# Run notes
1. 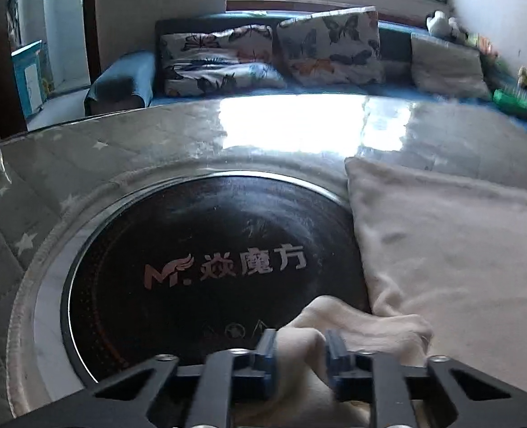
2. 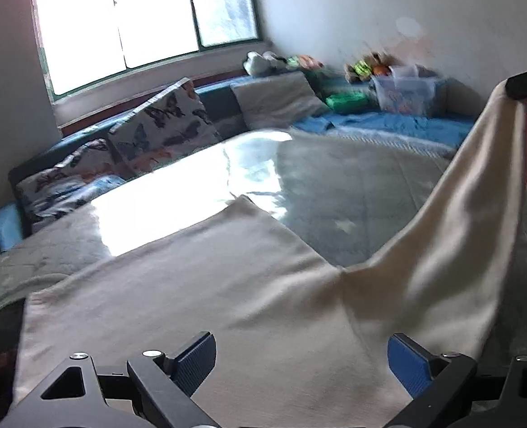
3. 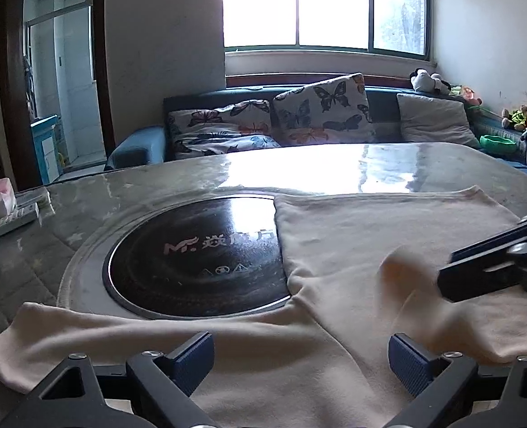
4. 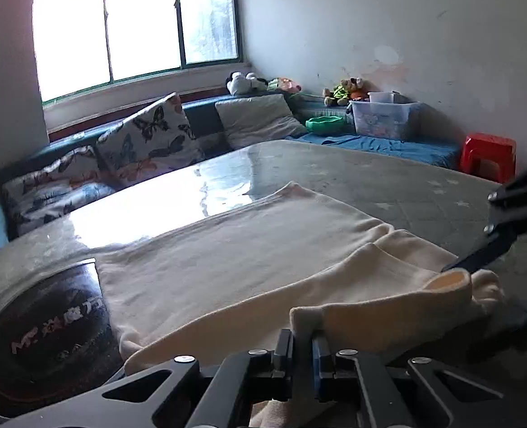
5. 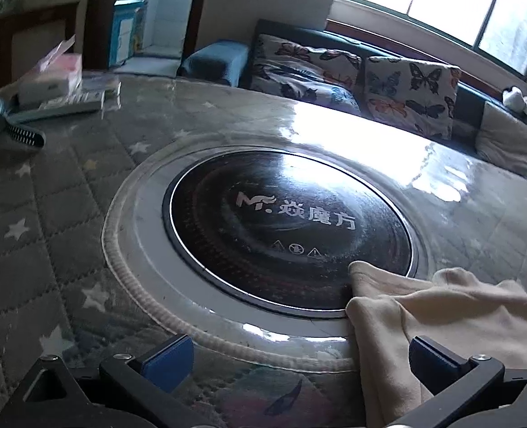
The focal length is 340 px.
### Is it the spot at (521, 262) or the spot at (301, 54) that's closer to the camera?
the spot at (521, 262)

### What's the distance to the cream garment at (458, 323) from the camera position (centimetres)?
21.1 cm

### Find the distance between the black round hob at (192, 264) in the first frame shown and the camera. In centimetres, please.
22.8 cm

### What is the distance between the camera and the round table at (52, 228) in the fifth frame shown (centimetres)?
22.5 cm

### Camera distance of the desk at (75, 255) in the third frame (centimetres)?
32.2 cm

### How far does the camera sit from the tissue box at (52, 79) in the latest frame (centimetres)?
38.2 cm

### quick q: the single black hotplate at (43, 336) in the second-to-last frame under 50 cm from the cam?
yep

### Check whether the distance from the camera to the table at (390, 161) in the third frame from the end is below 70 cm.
yep

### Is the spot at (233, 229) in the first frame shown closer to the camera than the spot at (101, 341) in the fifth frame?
nope

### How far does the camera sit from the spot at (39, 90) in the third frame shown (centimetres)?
331.6 cm

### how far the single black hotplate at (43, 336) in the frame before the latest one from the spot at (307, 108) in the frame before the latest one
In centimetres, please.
255.9 cm

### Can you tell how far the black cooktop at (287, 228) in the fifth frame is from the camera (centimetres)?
28.0 cm

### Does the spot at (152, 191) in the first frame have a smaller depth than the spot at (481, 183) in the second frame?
nope

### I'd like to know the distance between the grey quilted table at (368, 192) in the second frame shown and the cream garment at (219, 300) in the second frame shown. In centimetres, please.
20.6 cm

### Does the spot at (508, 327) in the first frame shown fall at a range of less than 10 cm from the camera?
nope

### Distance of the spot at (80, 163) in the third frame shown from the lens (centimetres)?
360.7 cm

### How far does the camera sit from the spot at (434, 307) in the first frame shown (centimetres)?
18.6 cm

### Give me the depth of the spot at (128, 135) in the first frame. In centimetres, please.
39.6 cm

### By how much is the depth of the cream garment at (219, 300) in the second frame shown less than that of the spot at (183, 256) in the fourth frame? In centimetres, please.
8.9 cm

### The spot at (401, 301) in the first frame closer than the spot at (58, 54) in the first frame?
yep

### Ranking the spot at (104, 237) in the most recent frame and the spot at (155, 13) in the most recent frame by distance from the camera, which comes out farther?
the spot at (155, 13) in the most recent frame

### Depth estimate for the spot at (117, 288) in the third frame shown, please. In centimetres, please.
26.8 cm

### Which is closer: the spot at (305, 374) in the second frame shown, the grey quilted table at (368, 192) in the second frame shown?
the spot at (305, 374) in the second frame shown

